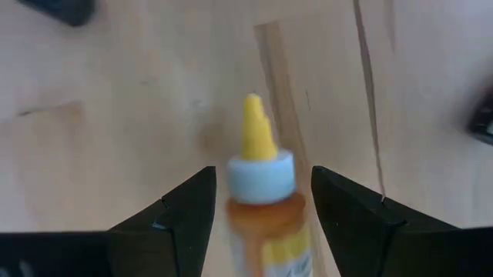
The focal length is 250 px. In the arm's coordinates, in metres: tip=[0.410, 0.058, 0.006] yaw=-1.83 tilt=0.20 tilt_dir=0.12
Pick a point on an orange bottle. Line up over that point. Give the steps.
Orange bottle: pixel (266, 208)
Where the gripper would land: (270, 180)
Gap right in the image ≈ -0.001 m
Gap up in the image ≈ -0.011 m
Image right, in the arm's axes = (cos(yaw), sin(yaw)) = (cos(-1.83), sin(-1.83)) = (-0.256, -0.967)
Image up, in the arm's axes = (-sin(yaw), cos(yaw)) = (0.967, -0.256)
Move = gap right × image right + gap up × image up = -0.001 × (-0.256, -0.967) + (-0.011) × (0.967, -0.256) = (-0.010, 0.004) m
Target = tip + move = (0.410, 0.058) + (-0.010, 0.004) = (0.400, 0.062) m
Length of the move = √((-0.010)² + 0.004²) = 0.011 m
Lined up before moving (within 0.02 m)? 0.011 < 0.02, so yes
